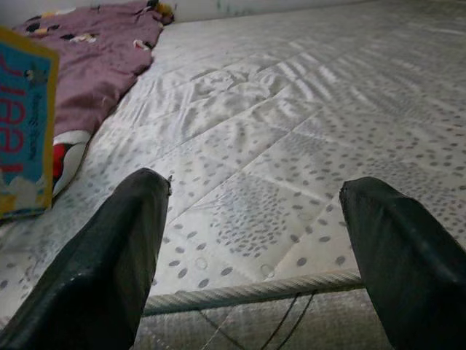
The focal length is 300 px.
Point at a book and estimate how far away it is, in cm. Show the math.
Position in the image: (25, 123)
Edges: (29, 39), (29, 215)
Span in pixels = 215 − 39 = 176 px
Actual span ≈ 17.3 cm
Distance from the camera = focal length × actual span ÷ span in pixels = 300 × 17.3 ÷ 176 = 29.5 cm
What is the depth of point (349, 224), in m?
0.10
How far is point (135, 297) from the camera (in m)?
0.07
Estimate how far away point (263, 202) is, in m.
0.28
